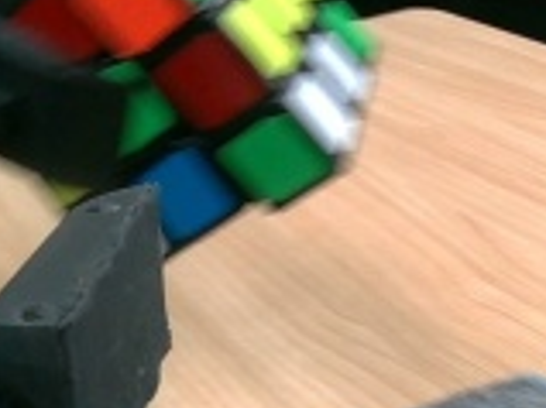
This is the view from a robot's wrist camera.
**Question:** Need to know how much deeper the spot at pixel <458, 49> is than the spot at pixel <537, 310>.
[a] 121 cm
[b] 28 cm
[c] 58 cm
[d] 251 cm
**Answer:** [b]

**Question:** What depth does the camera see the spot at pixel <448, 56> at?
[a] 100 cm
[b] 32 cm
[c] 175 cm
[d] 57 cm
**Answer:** [d]

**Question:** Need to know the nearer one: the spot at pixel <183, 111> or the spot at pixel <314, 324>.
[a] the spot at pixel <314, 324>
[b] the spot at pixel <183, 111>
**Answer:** [b]

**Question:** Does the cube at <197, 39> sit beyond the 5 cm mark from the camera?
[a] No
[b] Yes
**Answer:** [b]

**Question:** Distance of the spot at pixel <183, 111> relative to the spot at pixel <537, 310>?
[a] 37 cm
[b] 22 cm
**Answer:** [b]

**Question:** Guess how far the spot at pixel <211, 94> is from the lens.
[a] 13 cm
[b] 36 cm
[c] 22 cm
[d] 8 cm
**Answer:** [a]

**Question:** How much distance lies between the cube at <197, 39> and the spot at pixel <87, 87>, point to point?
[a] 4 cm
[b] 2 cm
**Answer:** [b]

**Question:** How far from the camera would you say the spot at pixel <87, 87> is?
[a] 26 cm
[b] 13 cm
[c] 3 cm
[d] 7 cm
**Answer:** [b]

